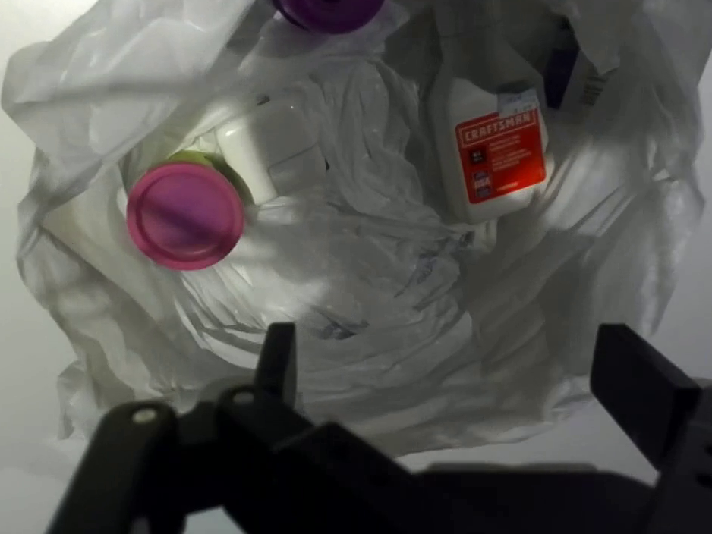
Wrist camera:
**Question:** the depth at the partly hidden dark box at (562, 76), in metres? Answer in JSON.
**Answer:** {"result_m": 0.285}

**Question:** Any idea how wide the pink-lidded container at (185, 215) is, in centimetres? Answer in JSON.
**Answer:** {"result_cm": 5.1}

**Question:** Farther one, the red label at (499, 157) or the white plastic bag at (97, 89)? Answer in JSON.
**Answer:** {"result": "red label"}

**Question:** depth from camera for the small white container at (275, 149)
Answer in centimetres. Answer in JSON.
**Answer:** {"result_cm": 27.1}

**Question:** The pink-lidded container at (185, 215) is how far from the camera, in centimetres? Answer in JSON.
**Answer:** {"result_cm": 25.0}

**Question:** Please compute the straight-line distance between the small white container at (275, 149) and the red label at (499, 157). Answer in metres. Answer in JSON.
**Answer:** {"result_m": 0.115}

